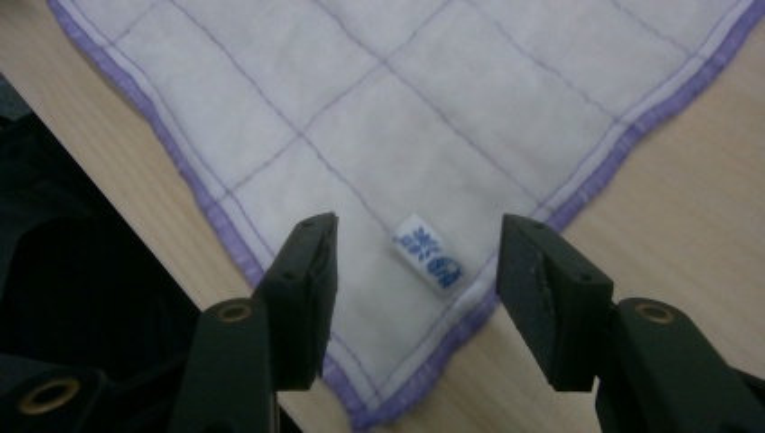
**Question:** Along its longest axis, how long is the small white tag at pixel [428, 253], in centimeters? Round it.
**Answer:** 3 cm

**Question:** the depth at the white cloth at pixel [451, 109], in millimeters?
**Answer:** 150 mm

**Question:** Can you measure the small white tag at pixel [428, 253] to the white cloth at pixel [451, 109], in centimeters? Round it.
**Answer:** 6 cm

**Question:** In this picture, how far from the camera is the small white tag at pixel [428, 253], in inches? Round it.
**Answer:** 5 in

